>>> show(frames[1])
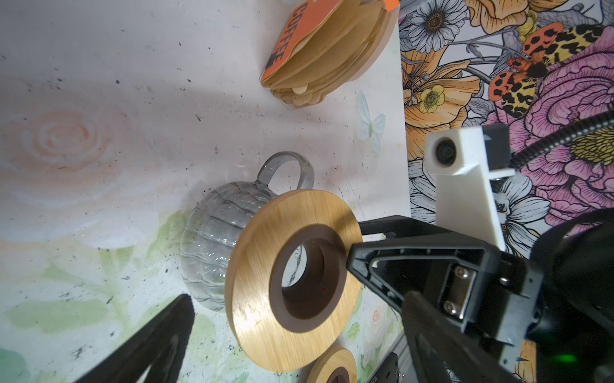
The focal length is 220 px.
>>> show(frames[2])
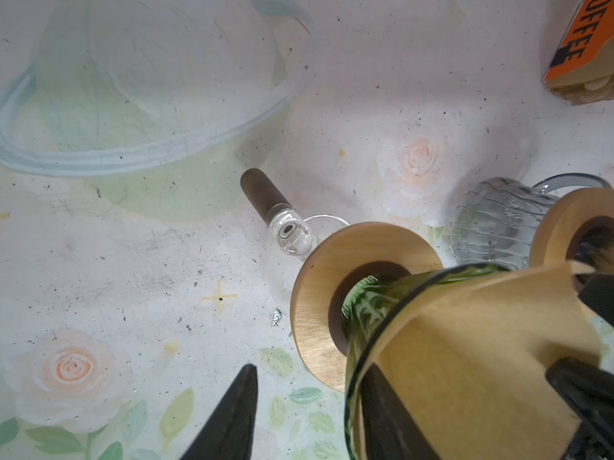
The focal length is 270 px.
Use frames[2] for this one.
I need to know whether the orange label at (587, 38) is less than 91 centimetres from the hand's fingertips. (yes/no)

yes

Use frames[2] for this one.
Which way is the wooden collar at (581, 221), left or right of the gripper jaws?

right

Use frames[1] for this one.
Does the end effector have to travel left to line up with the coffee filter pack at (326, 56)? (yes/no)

no

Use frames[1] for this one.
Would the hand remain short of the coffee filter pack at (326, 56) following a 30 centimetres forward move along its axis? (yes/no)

no

